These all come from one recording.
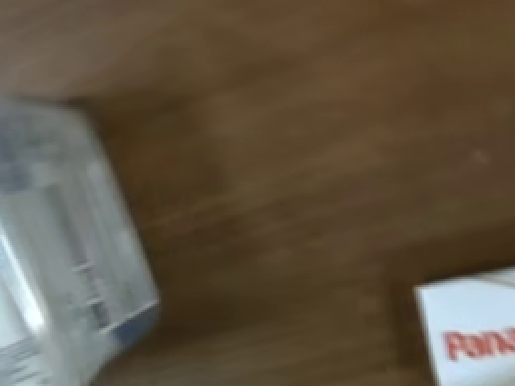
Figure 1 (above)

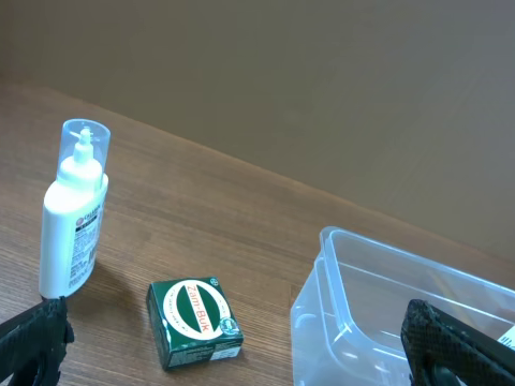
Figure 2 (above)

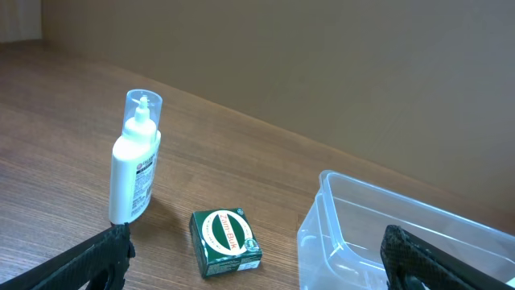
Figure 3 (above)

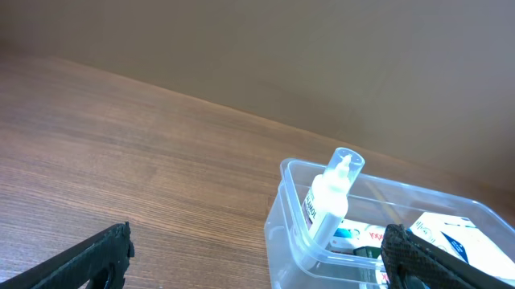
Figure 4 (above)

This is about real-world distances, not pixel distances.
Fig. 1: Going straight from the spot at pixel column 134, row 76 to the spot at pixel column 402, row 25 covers 11.9 cm.
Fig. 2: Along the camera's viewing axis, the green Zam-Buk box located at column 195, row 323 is 26.3 cm out.
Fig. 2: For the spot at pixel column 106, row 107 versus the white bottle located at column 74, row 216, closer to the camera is the white bottle located at column 74, row 216.
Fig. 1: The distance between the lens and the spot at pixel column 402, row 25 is 26.2 cm.
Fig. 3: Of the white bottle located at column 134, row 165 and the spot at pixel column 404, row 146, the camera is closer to the white bottle located at column 134, row 165.
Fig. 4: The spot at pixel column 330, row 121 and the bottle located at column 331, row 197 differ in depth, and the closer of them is the bottle located at column 331, row 197.
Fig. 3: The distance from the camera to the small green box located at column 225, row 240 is 26.7 cm.
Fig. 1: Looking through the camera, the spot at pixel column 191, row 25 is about 28.7 cm away.
